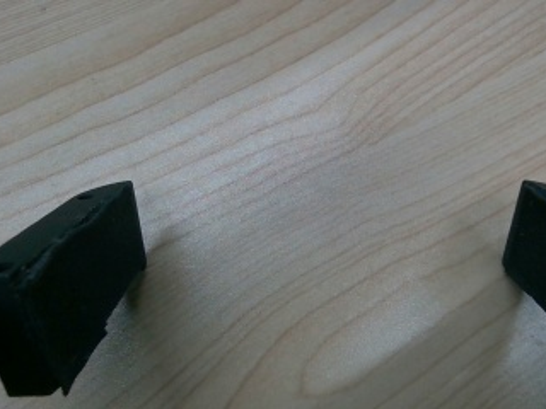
| the spot at pixel (x=212, y=339) ↔ the spot at pixel (x=504, y=326) distance (cm) | 7.2 |
| more distant: the spot at pixel (x=120, y=132) or the spot at pixel (x=504, y=326) | spot at pixel (x=120, y=132) |
| camera-to-spot at pixel (x=536, y=138) distance (cm) | 10.7 |
| the spot at pixel (x=101, y=380) z distance from camera (cm) | 9.1 |
| measured depth of the spot at pixel (x=212, y=339) (cm) | 9.2 |
